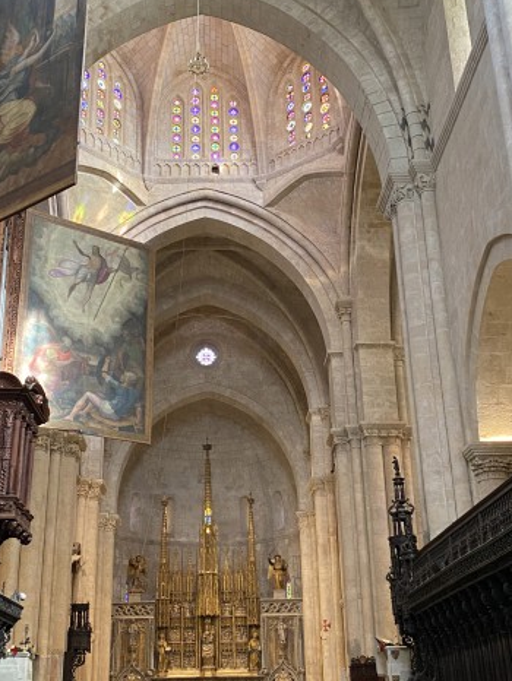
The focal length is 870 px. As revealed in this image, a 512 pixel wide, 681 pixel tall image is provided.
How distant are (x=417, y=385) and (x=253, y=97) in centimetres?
1497

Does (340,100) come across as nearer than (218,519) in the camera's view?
Yes

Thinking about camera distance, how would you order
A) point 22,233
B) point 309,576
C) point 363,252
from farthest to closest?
point 309,576 → point 363,252 → point 22,233

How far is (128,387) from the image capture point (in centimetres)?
1506

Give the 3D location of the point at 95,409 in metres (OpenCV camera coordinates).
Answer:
(-2.71, 1.17, 14.61)

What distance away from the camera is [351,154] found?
21794mm

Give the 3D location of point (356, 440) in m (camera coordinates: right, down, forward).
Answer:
(2.48, 2.49, 21.65)

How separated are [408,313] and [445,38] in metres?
4.54

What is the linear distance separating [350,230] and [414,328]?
888cm

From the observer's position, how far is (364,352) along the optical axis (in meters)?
22.0

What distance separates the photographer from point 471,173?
12640 mm

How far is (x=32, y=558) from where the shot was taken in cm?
1862

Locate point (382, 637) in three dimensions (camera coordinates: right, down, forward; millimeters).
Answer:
(2816, 6639, 19413)

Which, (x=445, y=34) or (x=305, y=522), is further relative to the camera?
(x=305, y=522)

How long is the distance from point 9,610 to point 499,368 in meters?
7.84

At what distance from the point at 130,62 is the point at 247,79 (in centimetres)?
350

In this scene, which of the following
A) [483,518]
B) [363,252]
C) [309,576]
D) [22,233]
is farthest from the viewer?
[309,576]

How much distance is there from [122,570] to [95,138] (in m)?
17.3

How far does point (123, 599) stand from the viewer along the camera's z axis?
106 ft

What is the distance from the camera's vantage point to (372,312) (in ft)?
72.8

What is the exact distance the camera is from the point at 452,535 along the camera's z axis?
10.6m

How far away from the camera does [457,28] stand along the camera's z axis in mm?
14325

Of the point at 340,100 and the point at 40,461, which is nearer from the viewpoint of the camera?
the point at 40,461
